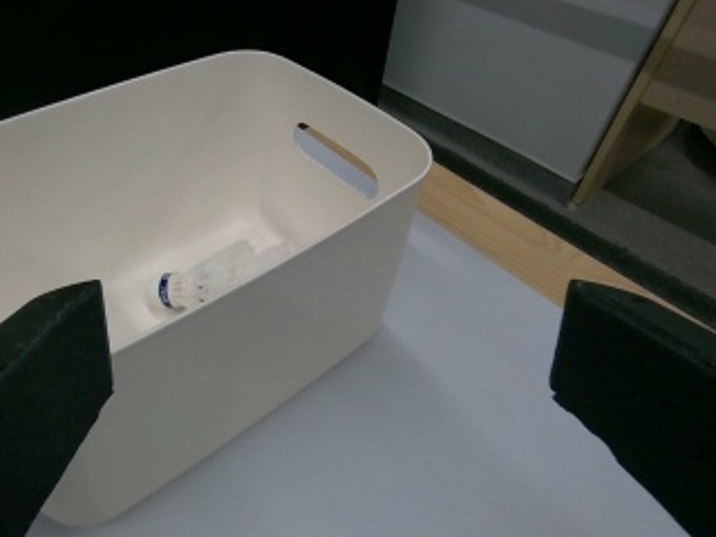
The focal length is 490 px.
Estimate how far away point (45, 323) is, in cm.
7.0
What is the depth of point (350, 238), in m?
0.22
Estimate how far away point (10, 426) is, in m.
0.06
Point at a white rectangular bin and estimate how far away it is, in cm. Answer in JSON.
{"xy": [106, 186], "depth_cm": 33.0}
